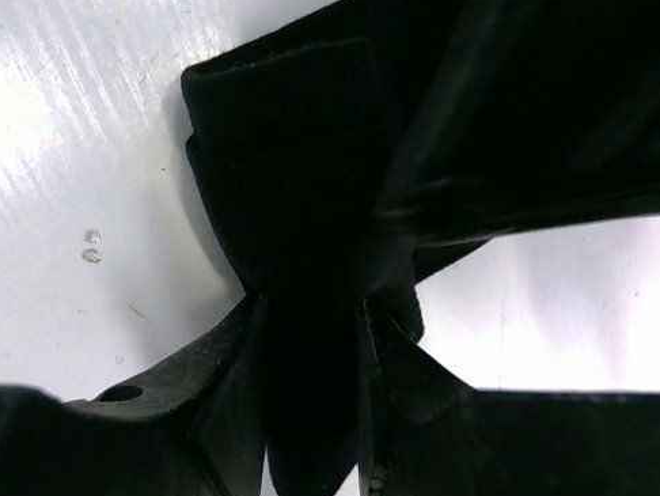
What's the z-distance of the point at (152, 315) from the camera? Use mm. 149 mm
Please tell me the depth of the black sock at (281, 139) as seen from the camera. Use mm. 113 mm
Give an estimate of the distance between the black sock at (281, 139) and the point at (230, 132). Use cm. 1.2 cm
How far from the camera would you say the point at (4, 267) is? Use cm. 13.4 cm
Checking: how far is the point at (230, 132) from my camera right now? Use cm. 11.6 cm
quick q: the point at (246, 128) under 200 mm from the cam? yes
